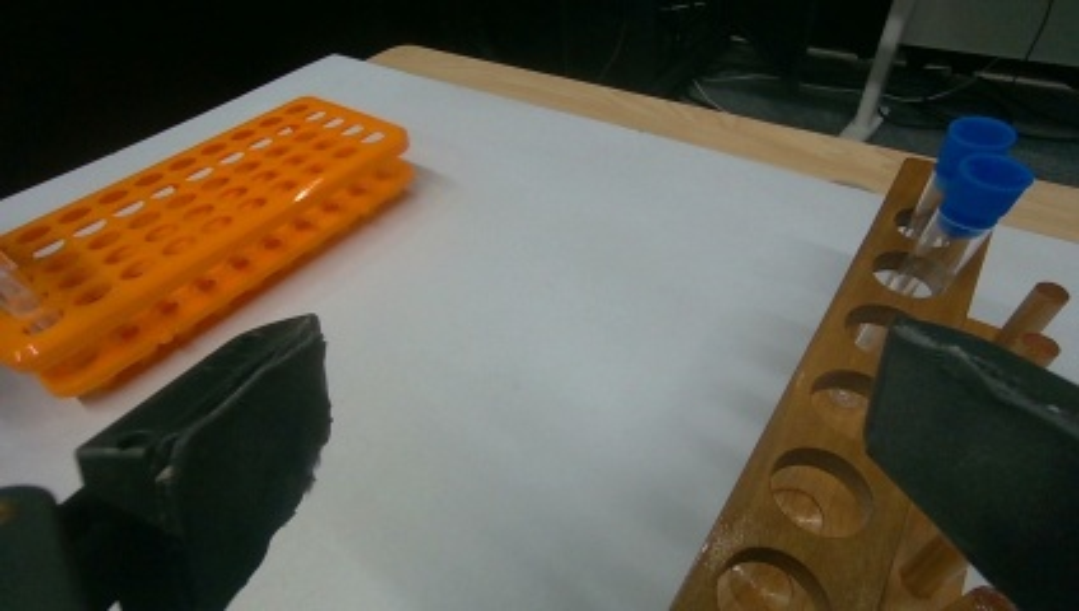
Operator: Straight-line distance, the blue cap at (991, 182) to the orange rack at (141, 260)?
1. 36cm
2. 23cm
3. 15cm
4. 9cm
Robot: 1
Operator: Is the blue cap at (991, 182) or the orange rack the nearer one?
1. the blue cap
2. the orange rack
Robot: 1
Operator: Checking: how far is the blue-capped test tube at (978, 133) from my camera right now?
1. 4cm
2. 16cm
3. 10cm
4. 6cm
Robot: 2
